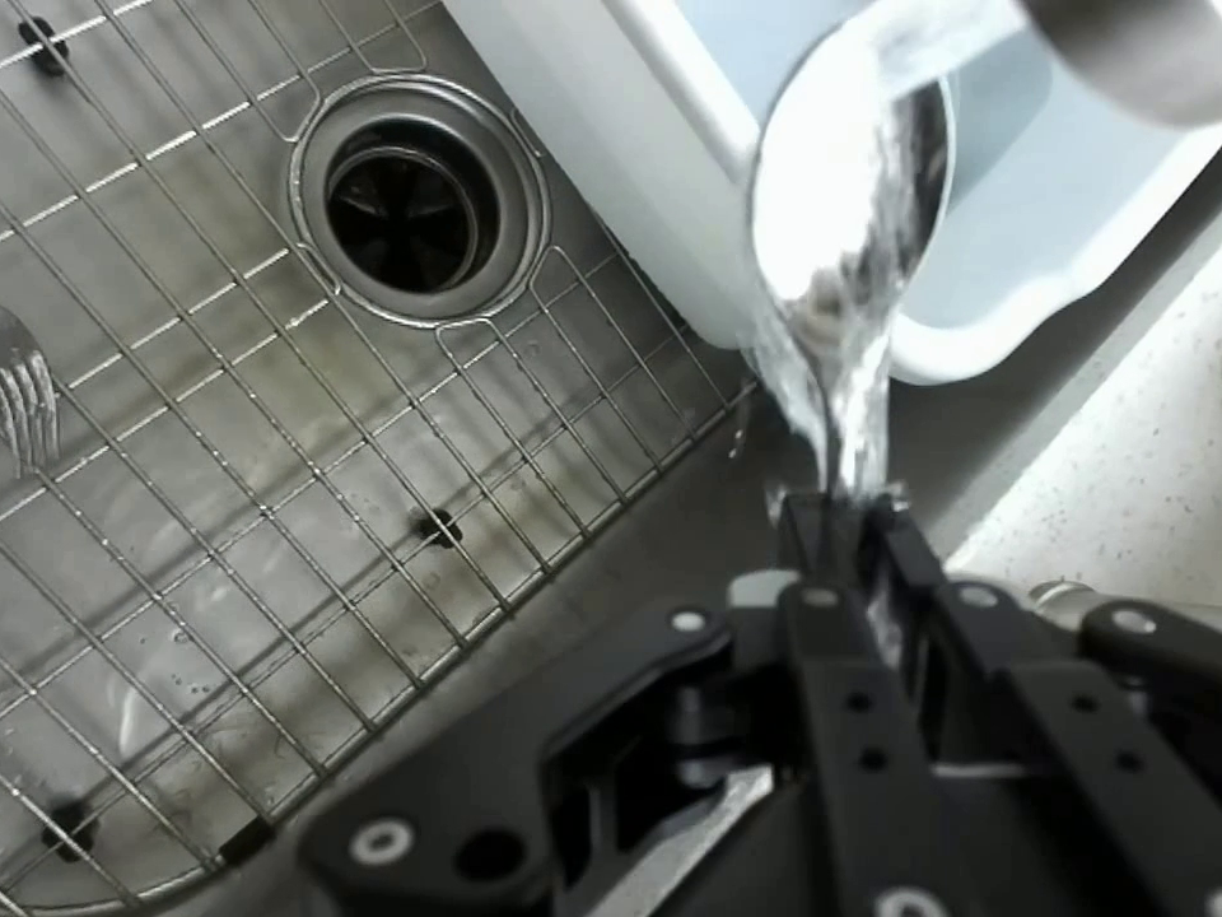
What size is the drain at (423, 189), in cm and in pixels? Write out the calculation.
Actual size ≈ 12.0 cm
Opposite edges: (368, 309), (469, 92)
Size in the image = √((469 − 368)² + (309 − 92)²) = 239 px
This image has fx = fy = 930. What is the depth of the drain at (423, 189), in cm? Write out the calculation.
Depth = focal length × actual size / size in the image = 930 × 12.0 / 239 = 46.7 cm
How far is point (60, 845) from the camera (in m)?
0.37
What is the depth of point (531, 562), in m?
0.47
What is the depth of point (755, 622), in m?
0.13
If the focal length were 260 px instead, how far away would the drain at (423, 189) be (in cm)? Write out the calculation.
Depth = focal length × actual size / size in the image = 260 × 12.0 / 239 = 13.1 cm
